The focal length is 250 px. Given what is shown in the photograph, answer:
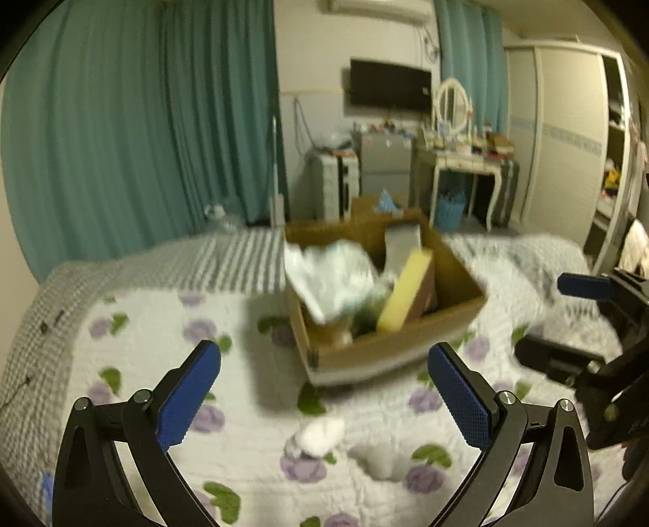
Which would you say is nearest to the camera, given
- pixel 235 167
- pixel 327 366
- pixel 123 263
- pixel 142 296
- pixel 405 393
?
pixel 327 366

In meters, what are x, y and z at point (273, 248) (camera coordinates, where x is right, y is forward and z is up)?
(-0.094, 0.475, 0.045)

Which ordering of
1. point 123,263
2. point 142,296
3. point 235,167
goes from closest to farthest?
point 142,296
point 123,263
point 235,167

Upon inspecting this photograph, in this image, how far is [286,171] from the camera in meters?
1.949

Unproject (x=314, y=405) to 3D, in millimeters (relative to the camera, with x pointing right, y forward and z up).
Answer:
(-9, 261, -155)

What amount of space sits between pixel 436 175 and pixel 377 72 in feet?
3.160

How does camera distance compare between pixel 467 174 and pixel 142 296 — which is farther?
pixel 467 174

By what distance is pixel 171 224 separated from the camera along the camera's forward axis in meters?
1.614

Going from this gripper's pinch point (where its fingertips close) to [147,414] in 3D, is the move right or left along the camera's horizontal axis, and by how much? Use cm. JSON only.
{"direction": "left", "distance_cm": 5.5}

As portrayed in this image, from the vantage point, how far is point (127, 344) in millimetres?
233

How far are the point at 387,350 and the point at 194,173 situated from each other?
2.164m

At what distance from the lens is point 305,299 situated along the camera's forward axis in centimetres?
22.9

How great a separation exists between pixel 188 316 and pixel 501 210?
2.558 metres

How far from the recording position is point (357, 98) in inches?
63.05

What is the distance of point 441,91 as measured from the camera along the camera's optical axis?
61.00 inches

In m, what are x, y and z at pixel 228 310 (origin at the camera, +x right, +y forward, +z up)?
(-0.134, 0.337, -0.056)

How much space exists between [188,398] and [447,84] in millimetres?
2479

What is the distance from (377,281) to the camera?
0.339 metres

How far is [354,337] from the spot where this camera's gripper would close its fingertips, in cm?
18.7

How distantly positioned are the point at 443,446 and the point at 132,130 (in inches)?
72.96

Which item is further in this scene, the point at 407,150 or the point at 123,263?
the point at 407,150

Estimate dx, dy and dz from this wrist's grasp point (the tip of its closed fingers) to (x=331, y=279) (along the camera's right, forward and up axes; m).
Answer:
(0.009, 0.118, 0.027)

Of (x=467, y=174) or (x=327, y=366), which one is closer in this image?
(x=327, y=366)

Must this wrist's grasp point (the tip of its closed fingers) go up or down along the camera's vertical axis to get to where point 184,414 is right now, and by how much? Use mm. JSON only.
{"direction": "down", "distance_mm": 18}

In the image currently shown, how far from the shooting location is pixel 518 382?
24.8 cm

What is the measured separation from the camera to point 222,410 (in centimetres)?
21.7

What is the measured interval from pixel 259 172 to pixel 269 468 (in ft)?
6.934
